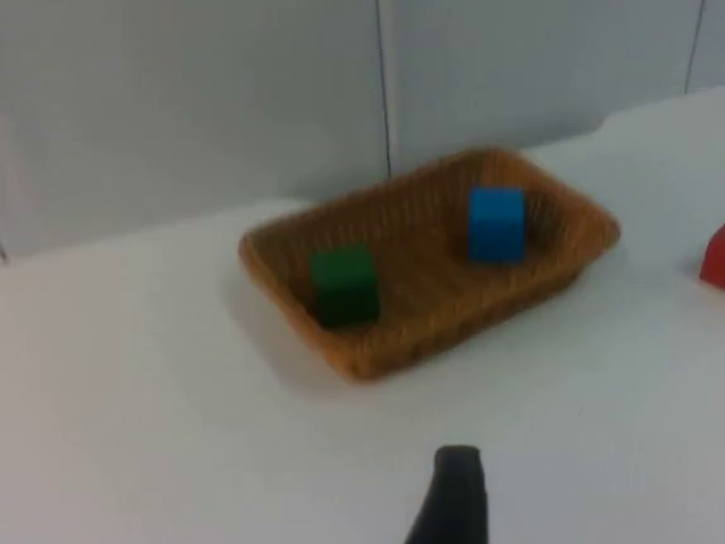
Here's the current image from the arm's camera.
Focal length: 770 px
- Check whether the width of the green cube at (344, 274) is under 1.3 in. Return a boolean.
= False
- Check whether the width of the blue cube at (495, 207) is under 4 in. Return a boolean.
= True
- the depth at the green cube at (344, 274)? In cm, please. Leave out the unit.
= 61.9
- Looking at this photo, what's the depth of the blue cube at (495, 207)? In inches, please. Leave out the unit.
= 27.1
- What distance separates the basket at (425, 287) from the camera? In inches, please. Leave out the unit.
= 26.9
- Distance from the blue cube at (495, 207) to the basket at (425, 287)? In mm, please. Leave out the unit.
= 95
